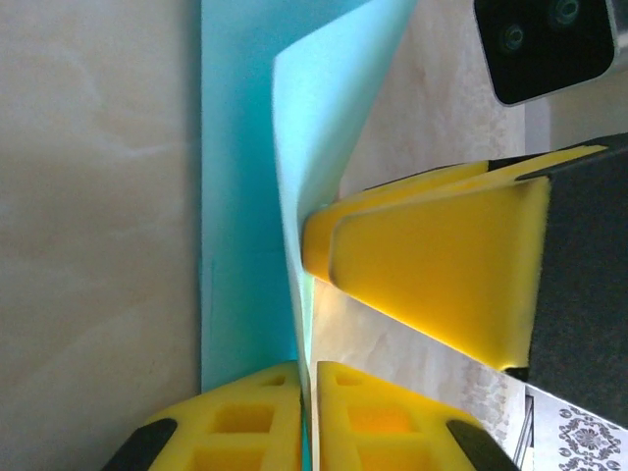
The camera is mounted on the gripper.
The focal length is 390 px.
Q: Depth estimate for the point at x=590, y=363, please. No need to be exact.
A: 69mm
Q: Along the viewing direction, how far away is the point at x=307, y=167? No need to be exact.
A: 103mm
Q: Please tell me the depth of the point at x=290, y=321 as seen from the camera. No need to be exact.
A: 107mm
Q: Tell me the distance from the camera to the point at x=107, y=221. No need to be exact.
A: 66mm
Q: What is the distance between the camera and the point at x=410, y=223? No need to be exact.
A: 73mm
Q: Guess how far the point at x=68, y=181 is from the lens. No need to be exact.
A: 61mm
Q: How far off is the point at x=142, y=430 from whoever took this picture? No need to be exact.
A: 61mm
